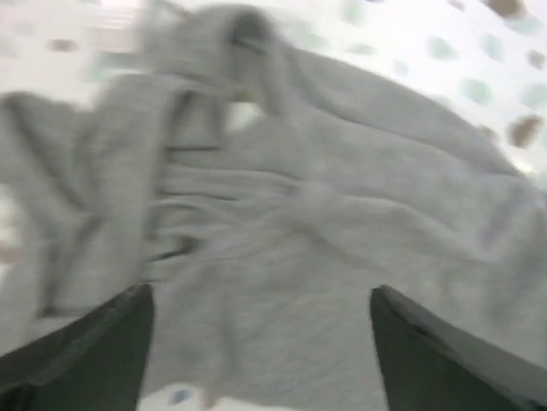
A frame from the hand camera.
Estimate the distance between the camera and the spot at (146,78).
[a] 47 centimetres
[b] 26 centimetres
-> b
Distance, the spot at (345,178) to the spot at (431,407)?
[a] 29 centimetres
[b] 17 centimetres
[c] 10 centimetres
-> b
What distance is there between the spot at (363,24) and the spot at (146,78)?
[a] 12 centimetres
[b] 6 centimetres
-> a
